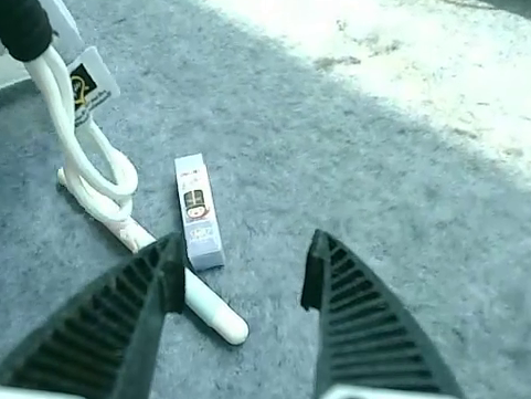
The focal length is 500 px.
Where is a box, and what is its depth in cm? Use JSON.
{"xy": [199, 211], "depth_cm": 25.5}
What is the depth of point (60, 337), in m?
0.090
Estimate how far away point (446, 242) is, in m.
0.240
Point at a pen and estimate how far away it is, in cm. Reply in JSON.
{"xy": [203, 304], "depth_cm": 23.0}
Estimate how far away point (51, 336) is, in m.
0.090
